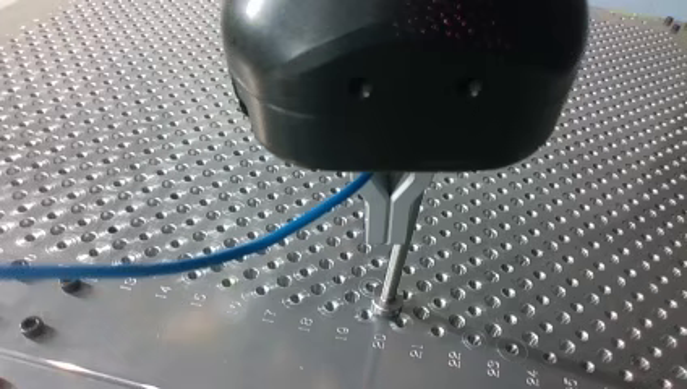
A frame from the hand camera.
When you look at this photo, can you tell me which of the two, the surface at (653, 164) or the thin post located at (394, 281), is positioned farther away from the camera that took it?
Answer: surface at (653, 164)
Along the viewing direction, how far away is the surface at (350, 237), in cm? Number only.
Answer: 32.0
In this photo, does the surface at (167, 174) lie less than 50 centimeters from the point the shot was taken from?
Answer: yes
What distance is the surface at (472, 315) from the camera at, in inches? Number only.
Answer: 11.0
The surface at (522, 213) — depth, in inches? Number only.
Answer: 13.9
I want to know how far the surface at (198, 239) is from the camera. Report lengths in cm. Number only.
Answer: 30.5
